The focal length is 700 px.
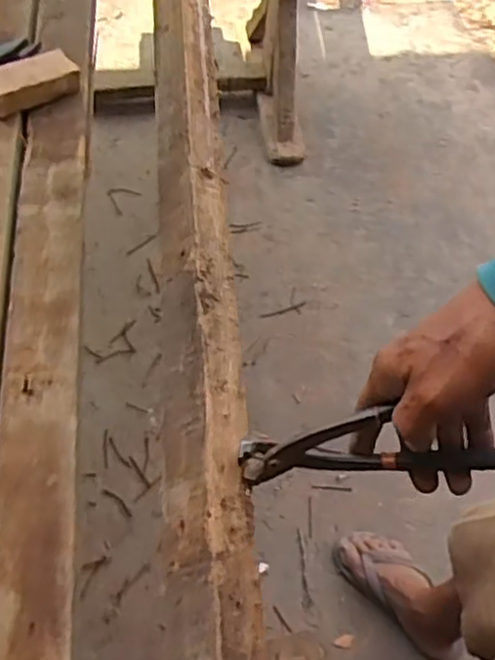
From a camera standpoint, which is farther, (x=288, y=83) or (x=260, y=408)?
(x=288, y=83)

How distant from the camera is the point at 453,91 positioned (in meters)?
1.932

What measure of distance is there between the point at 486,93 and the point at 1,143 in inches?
64.41

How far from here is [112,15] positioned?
2.046 m

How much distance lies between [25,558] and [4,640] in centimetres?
5.0

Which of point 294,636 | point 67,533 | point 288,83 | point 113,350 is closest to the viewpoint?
point 67,533

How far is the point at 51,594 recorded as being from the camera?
0.470 meters

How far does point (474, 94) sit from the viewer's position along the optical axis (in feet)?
6.308

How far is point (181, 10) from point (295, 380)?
32.51 inches

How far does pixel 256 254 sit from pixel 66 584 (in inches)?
45.50

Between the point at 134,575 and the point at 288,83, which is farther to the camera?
the point at 288,83

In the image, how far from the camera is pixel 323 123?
1.767 meters

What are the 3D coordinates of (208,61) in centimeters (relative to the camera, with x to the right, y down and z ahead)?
(-4.0, -27.9, 72.1)

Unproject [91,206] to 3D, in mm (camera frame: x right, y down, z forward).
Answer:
(-349, -277, 1583)

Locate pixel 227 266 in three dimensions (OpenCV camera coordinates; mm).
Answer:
(-16, -54, 587)

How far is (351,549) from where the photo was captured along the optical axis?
120.2cm

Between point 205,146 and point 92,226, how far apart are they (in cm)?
96.9

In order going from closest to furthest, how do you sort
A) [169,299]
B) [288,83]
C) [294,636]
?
[169,299]
[294,636]
[288,83]

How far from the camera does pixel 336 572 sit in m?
1.216

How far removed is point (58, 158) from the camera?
668 mm

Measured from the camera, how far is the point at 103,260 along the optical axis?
5.035ft

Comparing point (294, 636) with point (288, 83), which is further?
point (288, 83)

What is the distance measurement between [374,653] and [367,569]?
0.130 metres
